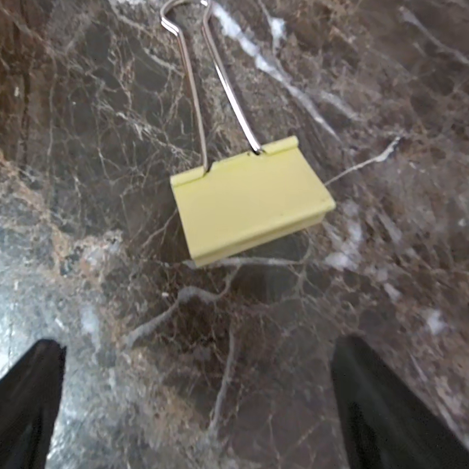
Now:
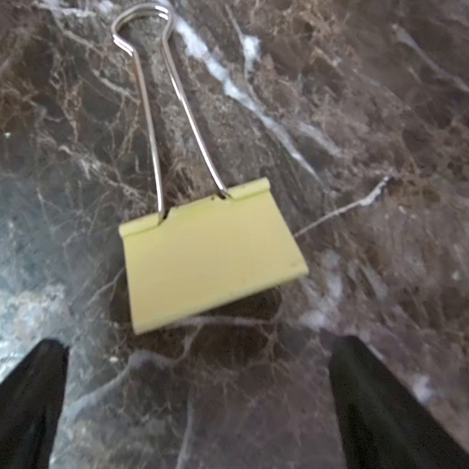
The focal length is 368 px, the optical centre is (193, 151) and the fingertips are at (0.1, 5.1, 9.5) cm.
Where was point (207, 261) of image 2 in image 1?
[248, 202]
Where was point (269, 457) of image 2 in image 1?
[302, 381]
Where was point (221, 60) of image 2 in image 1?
[253, 39]
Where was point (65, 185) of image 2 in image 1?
[122, 145]
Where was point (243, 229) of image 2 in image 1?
[276, 178]
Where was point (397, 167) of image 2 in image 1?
[406, 128]
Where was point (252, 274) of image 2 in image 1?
[287, 211]
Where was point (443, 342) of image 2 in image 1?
[452, 280]
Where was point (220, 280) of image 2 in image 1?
[261, 217]
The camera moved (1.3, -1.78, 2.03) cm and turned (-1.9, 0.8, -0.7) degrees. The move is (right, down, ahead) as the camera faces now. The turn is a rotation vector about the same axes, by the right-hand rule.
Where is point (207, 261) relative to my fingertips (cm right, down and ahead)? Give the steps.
In image 1: (248, 202)
Lens distortion: small
With the camera's turn undone = (248, 202) rotated by (1.9, -0.8, 0.7) degrees = (242, 190)
Disparity in y = 190 − 261 = -71 px
Pixels from centre = 190 − 151 = 39 px
Depth = (focal length × move down − pixels from centre × move ahead) / disparity = (368 × (-1.78) − 39 × 2.03) / (-71) = (-655.04 − 79.17) / (-71) = -734.21 / (-71) = 10.3 cm
Right of the camera ≈ 0.4 cm
Down from the camera ≈ 2.9 cm
Offset = (right, down, depth) − fingertips = (0.4, 2.9, 10.3) − (0.1, 5.1, 9.5) = (0.3, -2.2, 0.8) cm
Between the fingers? no
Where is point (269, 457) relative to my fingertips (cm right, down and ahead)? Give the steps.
In image 1: (302, 381)
Lens distortion: small
With the camera's turn undone = (302, 381) rotated by (1.9, -0.8, 0.7) degrees = (292, 365)
Disparity in y = 365 − 457 = -92 px
Pixels from centre = 365 − 151 = 214 px
Depth = (focal length × move down − pixels from centre × move ahead) / disparity = (368 × (-1.78) − 214 × 2.03) / (-92) = (-655.04 − 434.42) / (-92) = -1089.46 / (-92) = 11.8 cm
Right of the camera ≈ 2.5 cm
Down from the camera ≈ 9.2 cm
Offset = (right, down, depth) − fingertips = (2.5, 9.2, 11.8) − (0.1, 5.1, 9.5) = (2.4, 4.1, 2.3) cm
Between the fingers? no
